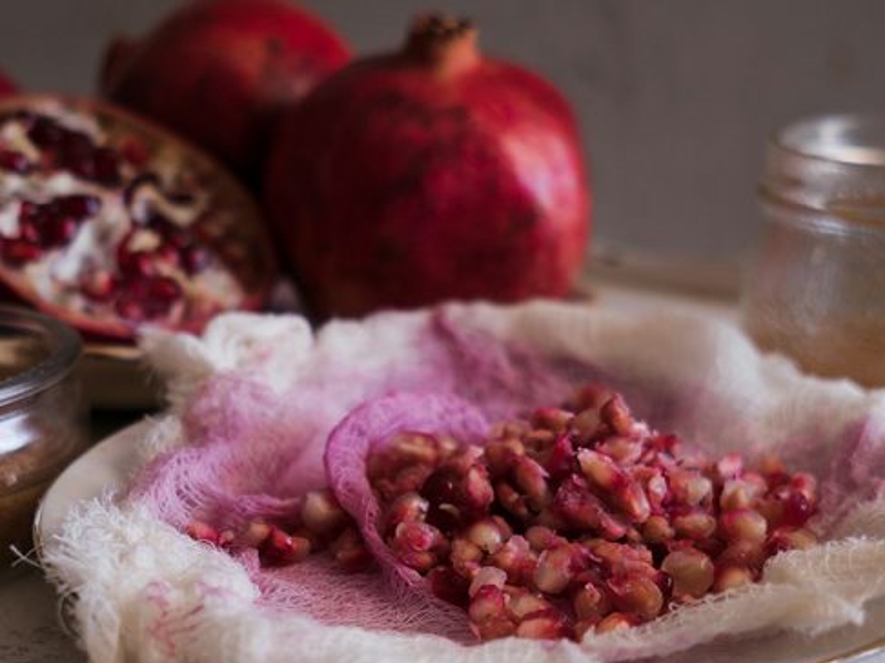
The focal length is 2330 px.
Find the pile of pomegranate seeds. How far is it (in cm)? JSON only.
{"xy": [559, 521], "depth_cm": 49.8}
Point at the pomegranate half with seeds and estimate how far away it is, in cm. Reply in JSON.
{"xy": [101, 217], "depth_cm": 68.2}
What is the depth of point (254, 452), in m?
0.53
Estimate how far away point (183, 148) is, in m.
0.71
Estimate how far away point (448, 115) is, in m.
0.67
